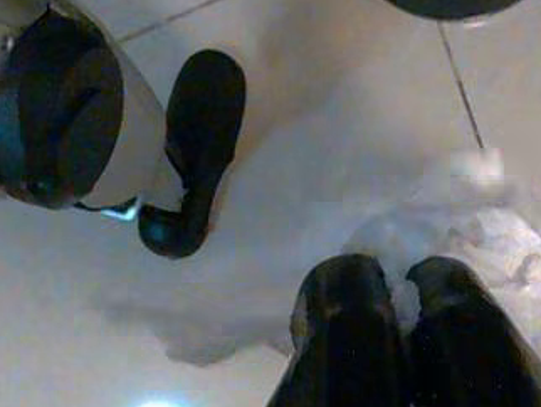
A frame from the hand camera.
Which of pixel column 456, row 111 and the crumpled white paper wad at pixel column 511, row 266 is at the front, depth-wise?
The nearer one is the crumpled white paper wad at pixel column 511, row 266.

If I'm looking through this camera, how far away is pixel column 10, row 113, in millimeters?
271 mm or so.

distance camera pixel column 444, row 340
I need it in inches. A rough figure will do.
Estimated at 3 in.

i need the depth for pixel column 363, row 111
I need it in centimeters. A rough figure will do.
Around 62 cm.

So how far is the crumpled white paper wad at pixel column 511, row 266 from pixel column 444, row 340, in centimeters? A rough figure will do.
Best guess: 5 cm.

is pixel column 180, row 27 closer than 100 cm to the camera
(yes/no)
yes

